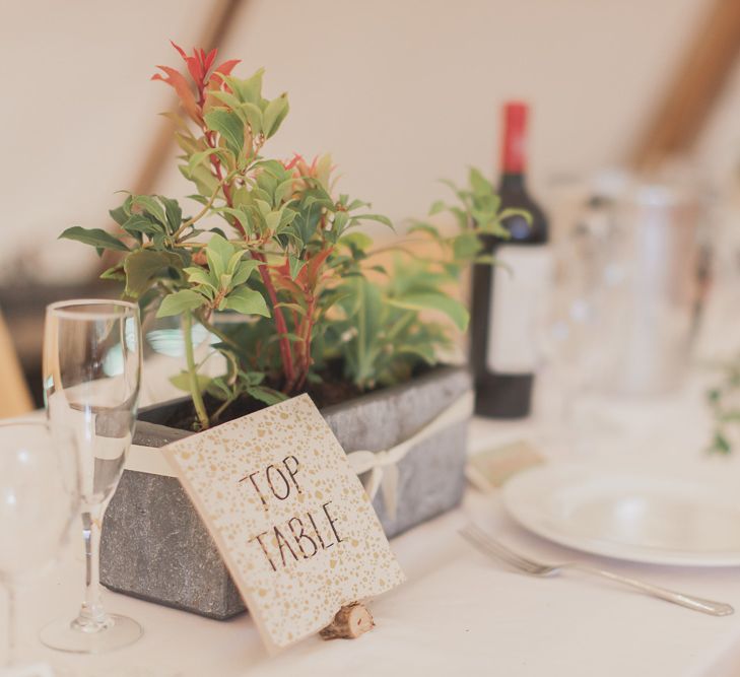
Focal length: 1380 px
Input: How far off is the silver fork from whoever took this picture, in mm? Answer in a sentence.
Output: The camera is 908 millimeters from the silver fork.
Input: Would you say the red wine bottle is behind the white ribbon on planter at pixel (357, 461), depth-wise, from the camera's view?
Output: yep
Input: How distant is the galvanized metal planter box at pixel (189, 552) from the white ribbon on planter at pixel (357, 461), in mm? Tell me briefly.
Output: ~129 millimeters
Input: For this image, is the champagne flute at pixel (98, 436) less than 350 millimeters away from the camera?
Output: nope
Input: Camera-to-galvanized metal planter box range, in mm? Tell me briefly.
Output: Depth: 815 millimeters.
Input: Distance of pixel (14, 501) from the lens, in mm? Tell me briefly.
Output: Estimated at 729 millimeters.
Input: Depth estimate for pixel (270, 555), please. (Unit: mm) Tell me briefly.
Output: Estimated at 780 millimeters.
Input: Find the depth of pixel (251, 148). (Unit: mm) Answer in a sentence.
Output: It's about 813 millimeters away.
